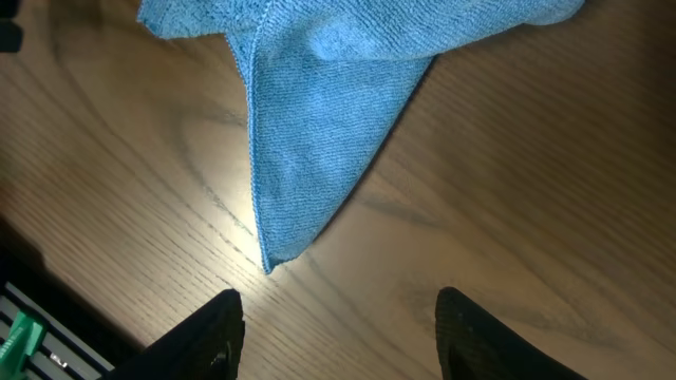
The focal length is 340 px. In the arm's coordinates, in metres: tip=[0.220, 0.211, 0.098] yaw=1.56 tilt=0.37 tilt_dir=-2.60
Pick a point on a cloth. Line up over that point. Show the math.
Cloth: pixel (334, 56)
Where the gripper would land: (373, 226)
Error right in the image ≈ -0.019 m
Error up in the image ≈ 0.092 m
Image right, in the arm's axes = (cos(yaw), sin(yaw)) = (cos(1.56), sin(1.56)) = (0.011, 1.000)
Image up, in the arm's axes = (-sin(yaw), cos(yaw)) = (-1.000, 0.011)
Move = error right × image right + error up × image up = -0.019 × (0.011, 1.000) + 0.092 × (-1.000, 0.011) = (-0.092, -0.018) m
New position = tip + move = (0.220, 0.211) + (-0.092, -0.018) = (0.128, 0.193) m
Length of the move = √((-0.092)² + (-0.018)²) = 0.094 m
Lined up before moving (within 0.02 m)? 0.094 ≥ 0.02, so no
